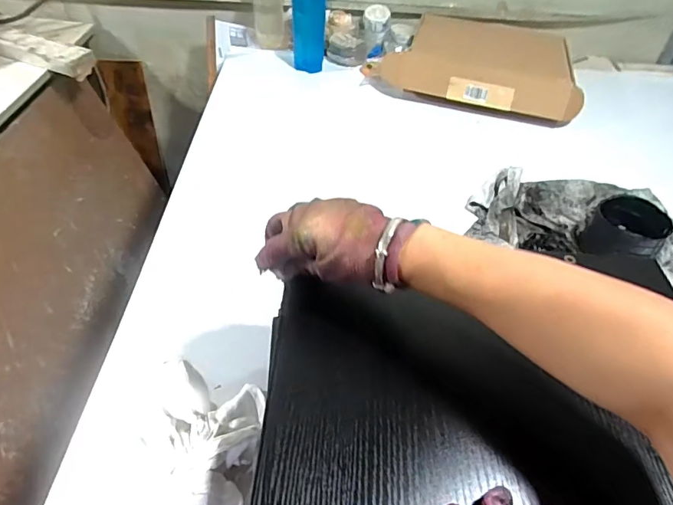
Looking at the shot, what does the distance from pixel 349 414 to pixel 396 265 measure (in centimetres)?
11.8

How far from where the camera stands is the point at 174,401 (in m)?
0.531

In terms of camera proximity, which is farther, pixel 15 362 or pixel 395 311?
pixel 15 362

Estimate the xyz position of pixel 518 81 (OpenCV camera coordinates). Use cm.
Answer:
(41.1, -38.5, 103.4)

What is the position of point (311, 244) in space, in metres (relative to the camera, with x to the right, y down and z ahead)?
(-0.020, -0.006, 0.369)

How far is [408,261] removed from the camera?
34.8 cm

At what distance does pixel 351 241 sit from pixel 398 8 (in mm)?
1192

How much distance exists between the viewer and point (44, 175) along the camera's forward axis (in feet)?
3.722

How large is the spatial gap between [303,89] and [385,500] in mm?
987

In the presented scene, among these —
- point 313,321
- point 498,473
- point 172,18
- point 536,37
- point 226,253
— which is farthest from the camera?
point 172,18

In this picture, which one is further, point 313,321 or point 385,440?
point 313,321

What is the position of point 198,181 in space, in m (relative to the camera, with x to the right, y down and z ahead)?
(-0.247, -0.127, 0.828)

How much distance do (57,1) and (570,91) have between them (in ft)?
4.529

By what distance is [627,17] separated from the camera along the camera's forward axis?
1.409 meters

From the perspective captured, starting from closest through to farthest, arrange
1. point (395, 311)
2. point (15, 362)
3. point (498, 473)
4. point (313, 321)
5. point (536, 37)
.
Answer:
point (498, 473) → point (313, 321) → point (395, 311) → point (15, 362) → point (536, 37)

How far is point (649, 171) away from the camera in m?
1.054

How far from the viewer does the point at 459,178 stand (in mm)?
841

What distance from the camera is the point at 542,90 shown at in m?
1.024

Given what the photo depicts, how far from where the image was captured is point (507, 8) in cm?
129.3

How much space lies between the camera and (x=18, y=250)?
40.74 inches

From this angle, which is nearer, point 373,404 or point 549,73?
point 373,404

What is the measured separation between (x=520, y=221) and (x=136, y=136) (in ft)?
4.251

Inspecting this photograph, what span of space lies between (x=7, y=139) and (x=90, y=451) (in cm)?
88.1
